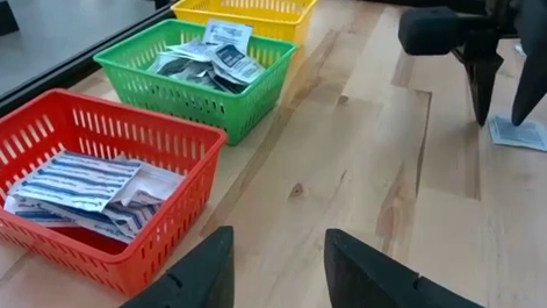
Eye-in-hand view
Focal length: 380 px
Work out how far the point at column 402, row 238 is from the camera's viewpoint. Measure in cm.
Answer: 25.4 centimetres
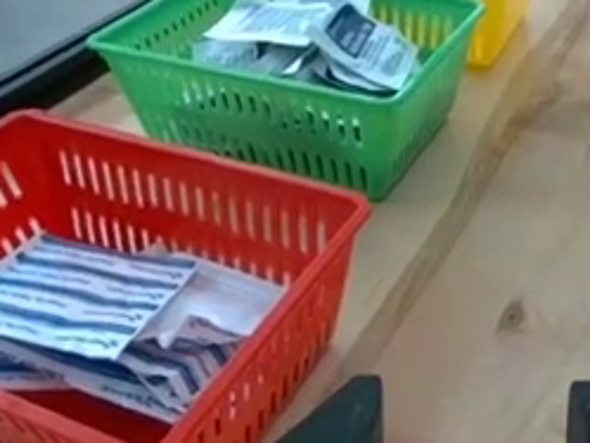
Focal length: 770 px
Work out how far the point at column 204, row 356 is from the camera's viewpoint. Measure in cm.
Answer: 24.1 centimetres
